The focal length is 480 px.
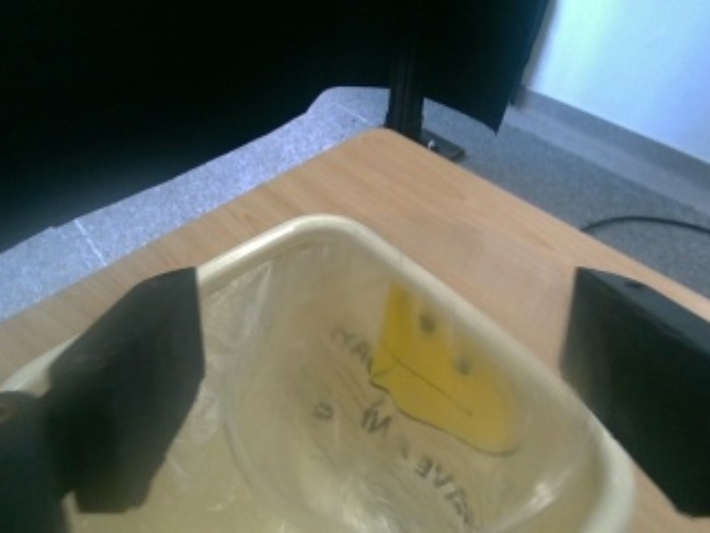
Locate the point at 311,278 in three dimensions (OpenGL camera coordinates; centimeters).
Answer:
(-2.0, -0.6, -22.2)

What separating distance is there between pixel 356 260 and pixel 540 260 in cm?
24.4

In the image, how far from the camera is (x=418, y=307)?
0.197 metres

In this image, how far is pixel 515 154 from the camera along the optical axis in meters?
1.747

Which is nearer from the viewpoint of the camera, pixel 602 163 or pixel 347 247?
pixel 347 247

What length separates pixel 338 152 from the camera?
1.665 ft

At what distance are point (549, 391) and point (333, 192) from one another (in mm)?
331

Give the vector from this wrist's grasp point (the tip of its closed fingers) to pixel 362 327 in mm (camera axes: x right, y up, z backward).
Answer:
(-2, -22, -115)

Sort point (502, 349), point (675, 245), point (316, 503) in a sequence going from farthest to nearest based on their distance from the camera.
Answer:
point (675, 245), point (316, 503), point (502, 349)

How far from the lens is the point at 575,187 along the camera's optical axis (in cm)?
161.7

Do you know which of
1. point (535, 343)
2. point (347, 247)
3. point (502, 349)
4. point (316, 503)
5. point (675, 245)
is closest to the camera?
point (502, 349)

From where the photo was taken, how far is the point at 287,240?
0.208m

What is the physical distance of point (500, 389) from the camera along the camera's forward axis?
0.584 feet

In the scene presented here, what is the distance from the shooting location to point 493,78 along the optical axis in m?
1.379

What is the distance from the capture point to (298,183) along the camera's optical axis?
1.535ft

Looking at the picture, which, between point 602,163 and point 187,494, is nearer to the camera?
point 187,494

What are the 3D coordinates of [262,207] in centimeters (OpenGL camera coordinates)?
(-8.5, 5.4, -44.2)

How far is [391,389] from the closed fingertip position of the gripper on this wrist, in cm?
12.0

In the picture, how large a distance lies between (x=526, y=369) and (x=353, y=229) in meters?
0.089

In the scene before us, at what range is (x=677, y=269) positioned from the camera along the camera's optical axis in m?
1.381

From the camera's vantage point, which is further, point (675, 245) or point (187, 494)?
point (675, 245)

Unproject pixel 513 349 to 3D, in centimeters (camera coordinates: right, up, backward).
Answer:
(5.6, -2.9, -17.2)

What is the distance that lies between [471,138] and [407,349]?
1.729 metres

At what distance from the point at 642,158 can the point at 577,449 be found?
181.3cm

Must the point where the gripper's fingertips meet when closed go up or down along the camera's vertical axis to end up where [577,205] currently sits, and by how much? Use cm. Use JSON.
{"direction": "up", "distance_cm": 20.1}

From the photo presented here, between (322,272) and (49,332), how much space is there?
0.800 feet

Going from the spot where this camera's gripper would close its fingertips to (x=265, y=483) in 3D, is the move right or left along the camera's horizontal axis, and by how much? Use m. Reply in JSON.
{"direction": "left", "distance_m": 0.054}
